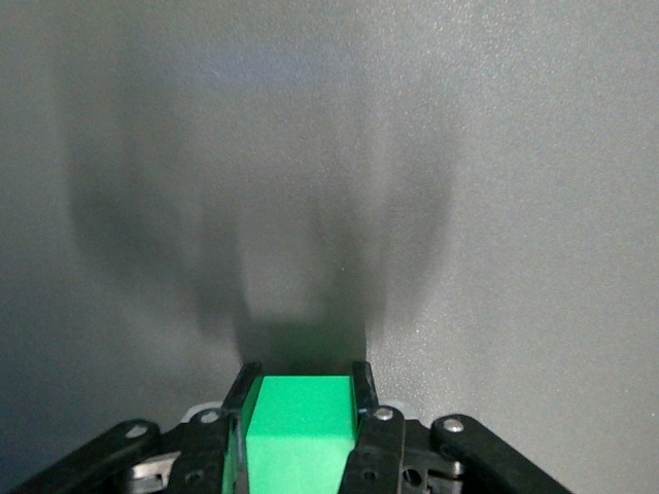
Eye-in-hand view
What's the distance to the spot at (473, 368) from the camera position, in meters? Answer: roughly 0.156 meters
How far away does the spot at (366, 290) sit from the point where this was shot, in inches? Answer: roughly 5.9 inches
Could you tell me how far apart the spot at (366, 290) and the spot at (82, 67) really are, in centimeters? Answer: roughly 12.5 centimeters
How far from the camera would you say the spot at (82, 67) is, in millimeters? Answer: roughly 133 millimeters
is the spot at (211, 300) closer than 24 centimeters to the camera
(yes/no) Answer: yes
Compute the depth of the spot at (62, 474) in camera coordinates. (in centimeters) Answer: roughly 9.3 centimeters
